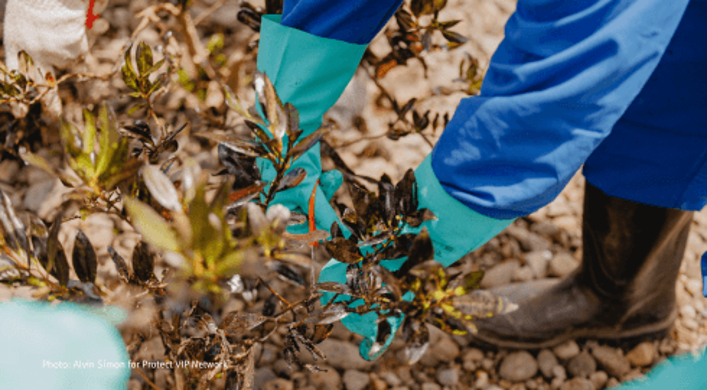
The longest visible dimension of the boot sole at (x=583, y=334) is 11.7in.
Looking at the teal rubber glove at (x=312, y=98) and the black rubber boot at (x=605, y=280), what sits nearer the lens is the teal rubber glove.
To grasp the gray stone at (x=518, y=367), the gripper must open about 1.7in.
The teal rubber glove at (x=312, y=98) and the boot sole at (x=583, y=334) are 22.1in apart.
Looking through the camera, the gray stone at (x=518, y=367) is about 35.4in away.
